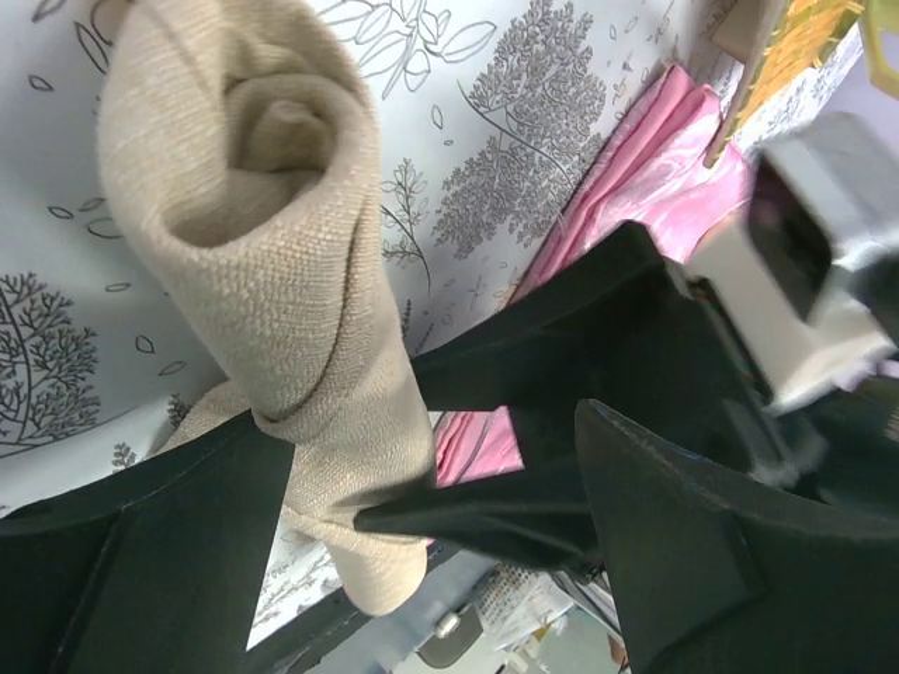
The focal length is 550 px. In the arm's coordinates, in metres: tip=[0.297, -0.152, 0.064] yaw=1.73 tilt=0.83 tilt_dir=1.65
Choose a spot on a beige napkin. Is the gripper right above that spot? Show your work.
Beige napkin: at (242, 164)
Where the gripper would land: (320, 316)
Offset right in the image ≈ -0.014 m
Offset up in the image ≈ 0.069 m
Image right, in the arm's axes = (cos(yaw), sin(yaw)) = (cos(1.73), sin(1.73)) = (-0.159, 0.987)
Image up, in the arm's axes = (-sin(yaw), cos(yaw)) = (-0.987, -0.159)
Move = offset right · image right + offset up · image up = -0.014 · (-0.159, 0.987) + 0.069 · (-0.987, -0.159) = (-0.066, -0.025) m
New position = tip + move = (0.297, -0.152) + (-0.066, -0.025) = (0.231, -0.177) m
Distance to move = √((-0.066)² + (-0.025)²) = 0.071 m
Lined up (within 0.02 m)? 0.071 ≥ 0.02, so no
